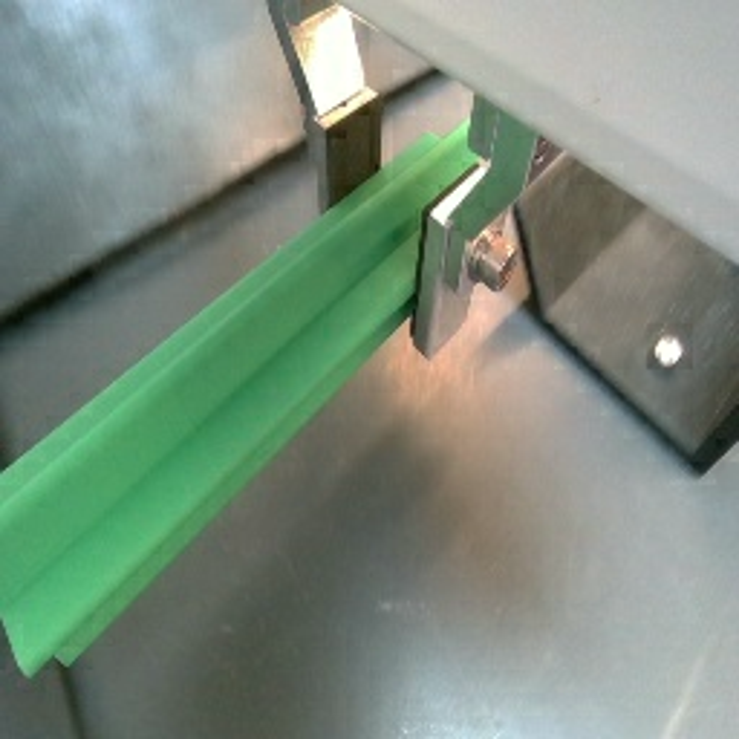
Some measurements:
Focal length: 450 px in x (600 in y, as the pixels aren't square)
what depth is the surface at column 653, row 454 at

180 mm

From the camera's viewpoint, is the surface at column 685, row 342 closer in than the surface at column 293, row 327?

no

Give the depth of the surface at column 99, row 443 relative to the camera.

100 mm

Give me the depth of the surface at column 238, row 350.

115 mm

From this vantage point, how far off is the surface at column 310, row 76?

130 mm

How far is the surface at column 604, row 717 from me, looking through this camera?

137 mm

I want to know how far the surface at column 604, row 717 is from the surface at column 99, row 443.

154 mm

